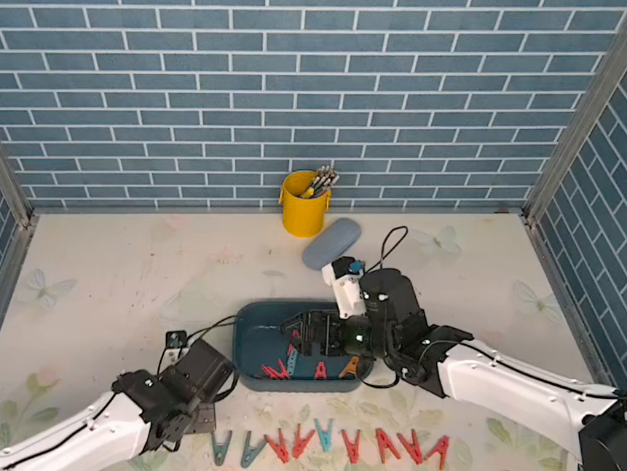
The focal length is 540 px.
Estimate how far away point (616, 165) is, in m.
0.99
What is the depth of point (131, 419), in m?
0.56
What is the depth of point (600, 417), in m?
0.48
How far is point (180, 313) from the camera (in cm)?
105.5
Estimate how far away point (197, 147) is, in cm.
113.8
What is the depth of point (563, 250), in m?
1.18
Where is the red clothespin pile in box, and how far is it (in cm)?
(322, 370), 96.1 cm
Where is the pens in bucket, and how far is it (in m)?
(325, 178), 1.057 m
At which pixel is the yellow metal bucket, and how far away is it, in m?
(304, 216), 1.170 m
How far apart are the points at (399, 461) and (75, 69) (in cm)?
89.5
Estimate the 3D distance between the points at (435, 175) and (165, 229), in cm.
61.6
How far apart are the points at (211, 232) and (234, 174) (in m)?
0.14
